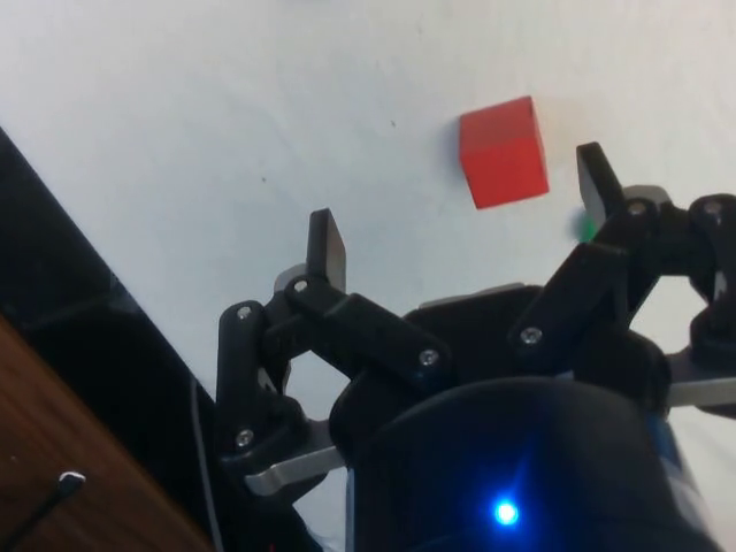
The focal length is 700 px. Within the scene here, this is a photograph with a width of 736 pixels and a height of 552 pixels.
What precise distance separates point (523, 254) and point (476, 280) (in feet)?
0.152

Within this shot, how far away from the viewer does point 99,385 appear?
183.4cm

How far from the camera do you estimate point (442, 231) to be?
0.557m

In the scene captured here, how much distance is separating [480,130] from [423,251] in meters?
0.139

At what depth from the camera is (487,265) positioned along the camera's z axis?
0.576 meters

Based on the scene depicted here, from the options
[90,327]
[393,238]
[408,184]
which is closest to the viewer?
[408,184]

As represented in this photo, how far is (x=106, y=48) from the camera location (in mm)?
478

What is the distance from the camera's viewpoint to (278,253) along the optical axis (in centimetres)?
59.3

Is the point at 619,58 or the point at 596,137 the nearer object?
the point at 619,58

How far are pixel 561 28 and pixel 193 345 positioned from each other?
446 millimetres

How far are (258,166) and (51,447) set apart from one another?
0.592m

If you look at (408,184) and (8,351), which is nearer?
(408,184)

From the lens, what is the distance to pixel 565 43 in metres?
0.441

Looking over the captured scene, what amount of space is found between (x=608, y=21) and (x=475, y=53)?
0.268 ft

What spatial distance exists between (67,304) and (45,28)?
1.372 meters

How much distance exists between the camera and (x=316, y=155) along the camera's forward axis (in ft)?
1.702

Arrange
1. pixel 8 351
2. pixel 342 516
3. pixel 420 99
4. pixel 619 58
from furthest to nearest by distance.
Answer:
pixel 342 516 → pixel 8 351 → pixel 420 99 → pixel 619 58

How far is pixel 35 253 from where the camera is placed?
161.5 centimetres

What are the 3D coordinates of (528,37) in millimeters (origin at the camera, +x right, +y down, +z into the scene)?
(99, -157, 441)

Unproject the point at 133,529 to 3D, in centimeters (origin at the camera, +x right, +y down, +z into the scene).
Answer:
(-35.4, 36.1, 105.5)

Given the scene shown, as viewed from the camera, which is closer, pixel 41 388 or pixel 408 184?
pixel 408 184

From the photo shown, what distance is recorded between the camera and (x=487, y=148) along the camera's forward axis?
442mm

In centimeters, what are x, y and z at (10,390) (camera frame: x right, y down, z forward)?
(-42.8, 12.1, 84.1)
